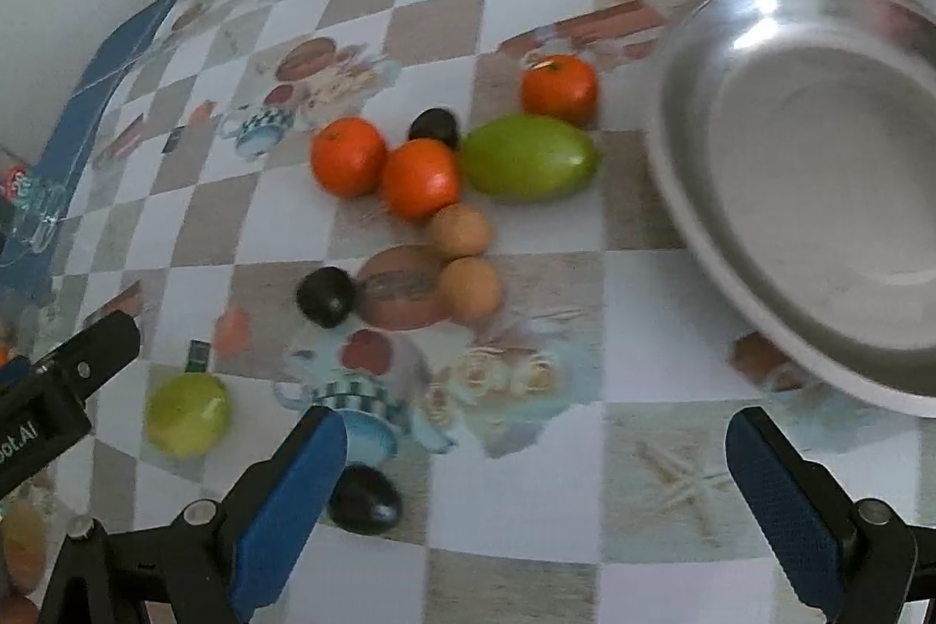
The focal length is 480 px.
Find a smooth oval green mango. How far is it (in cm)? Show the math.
Location: (524, 157)
Edge pixels: (460, 157), (598, 157)
Apparent span = 598 - 460 = 138 px
Physical span ≈ 5.8 cm
Depth = focal length * physical span / apparent span = 480 * 5.8 / 138 = 20.2 cm
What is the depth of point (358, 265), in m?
0.220
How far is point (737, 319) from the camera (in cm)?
17.9
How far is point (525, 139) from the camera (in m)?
0.189
